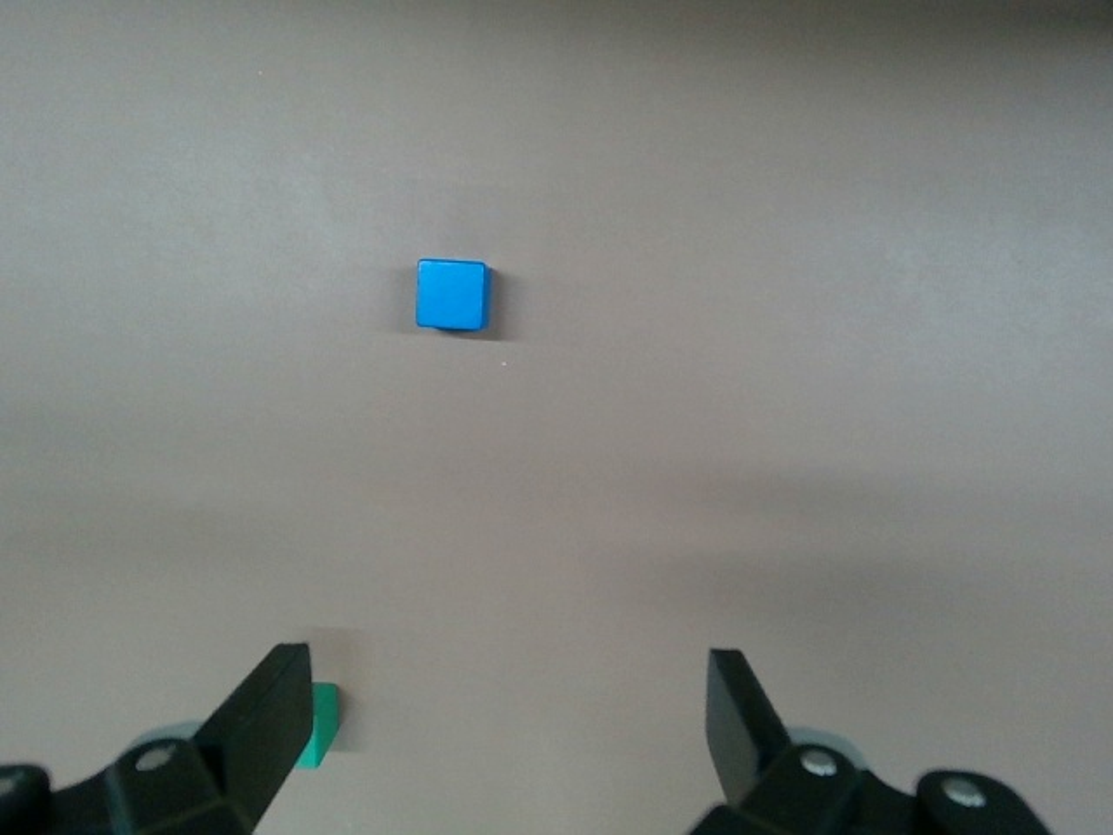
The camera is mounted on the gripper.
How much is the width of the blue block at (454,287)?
2.1 inches

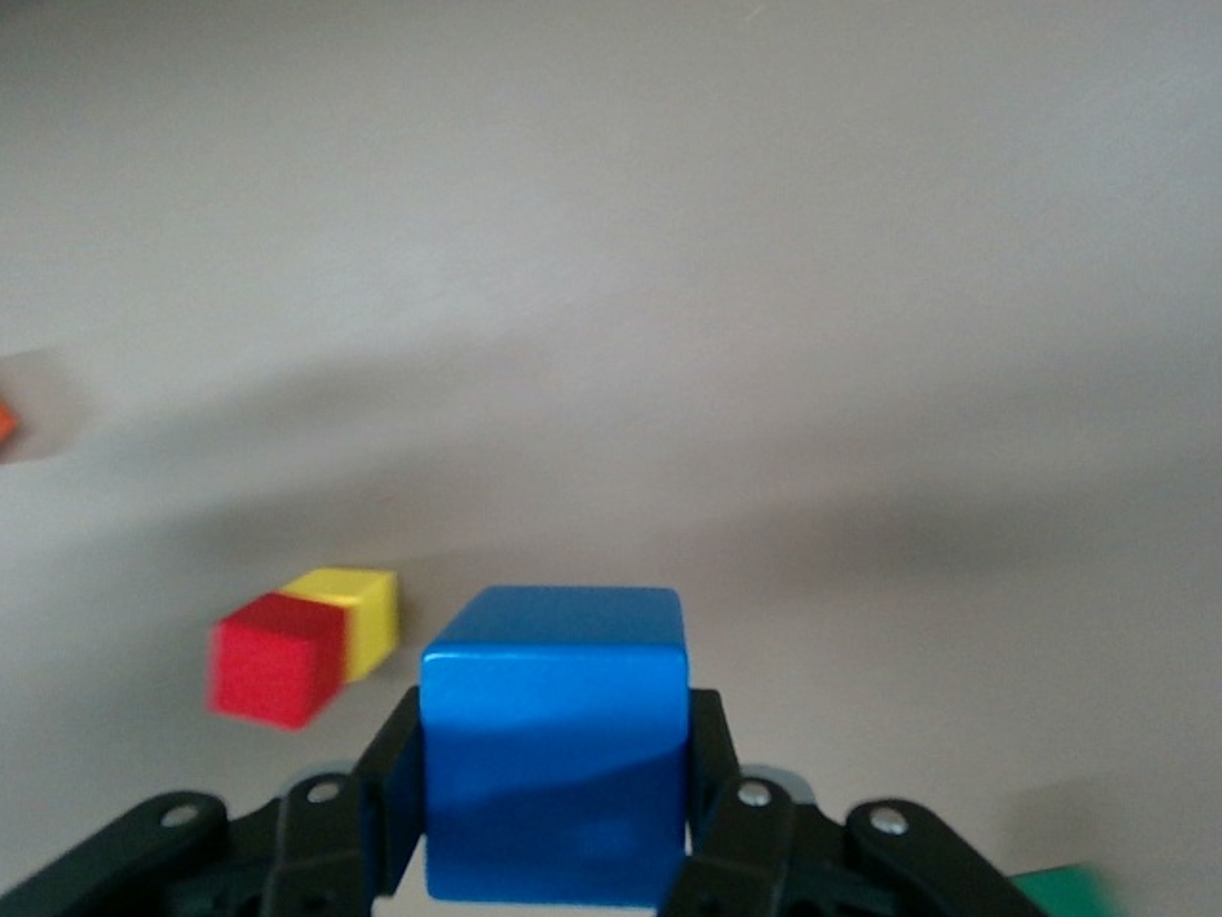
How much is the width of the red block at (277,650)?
2.5 inches

